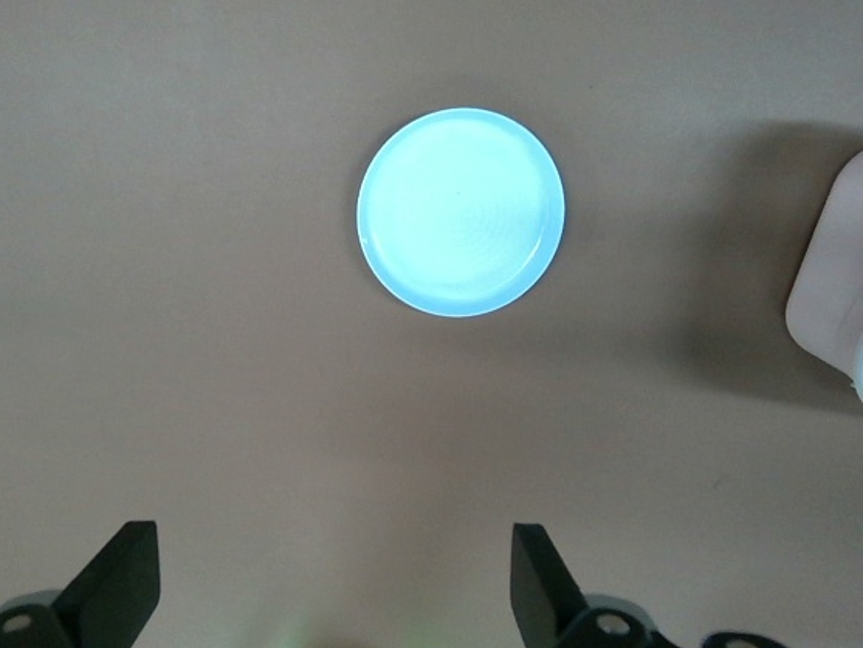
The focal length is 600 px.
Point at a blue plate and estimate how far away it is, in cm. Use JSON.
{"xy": [462, 191], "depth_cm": 54.4}
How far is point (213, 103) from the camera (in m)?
0.537
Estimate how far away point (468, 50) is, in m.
0.514
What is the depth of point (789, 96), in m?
0.512
